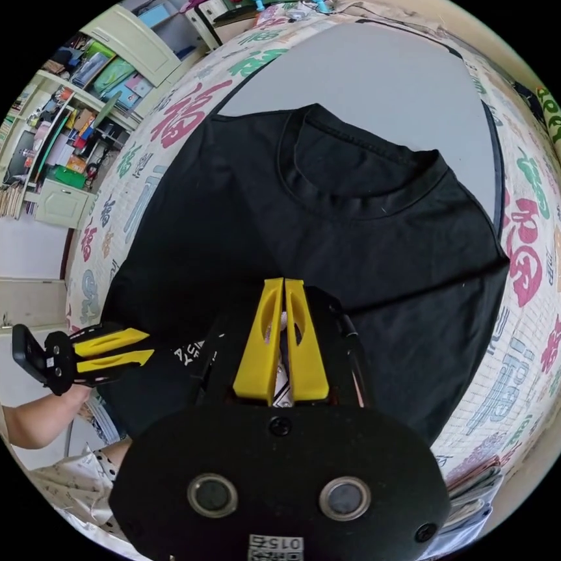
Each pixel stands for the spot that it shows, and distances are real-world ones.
the spot at pixel 285,146 distance from the spot at pixel 398,357: 39 centimetres
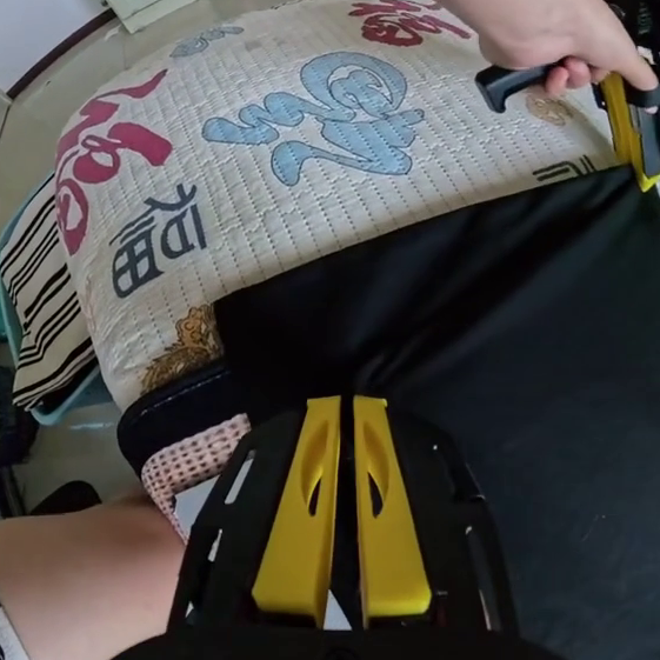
the spot at pixel 148,558 distance from the spot at pixel 67,405: 68 centimetres
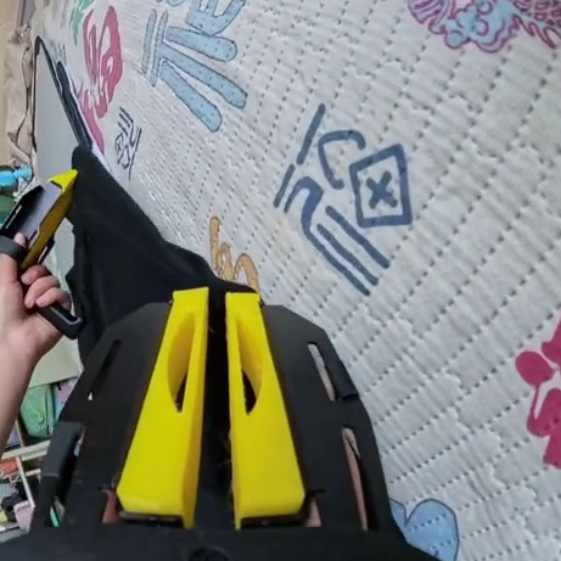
the spot at pixel 430,146 distance from the spot at pixel 504,289: 8 centimetres
